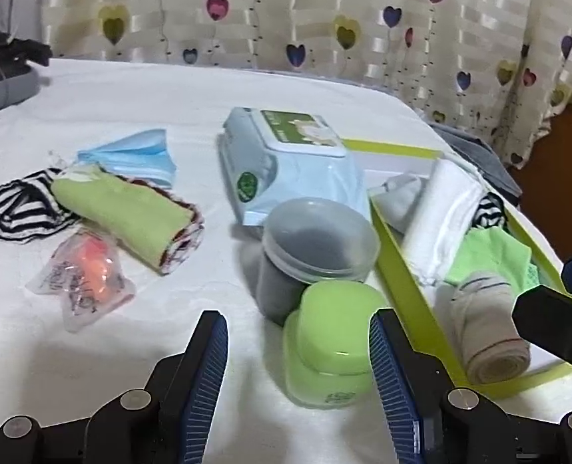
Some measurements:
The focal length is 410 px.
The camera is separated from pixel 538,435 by 6.6 cm.
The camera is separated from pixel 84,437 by 7.1 cm.
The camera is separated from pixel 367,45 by 80.6 cm.
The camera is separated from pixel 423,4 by 80.8 cm.
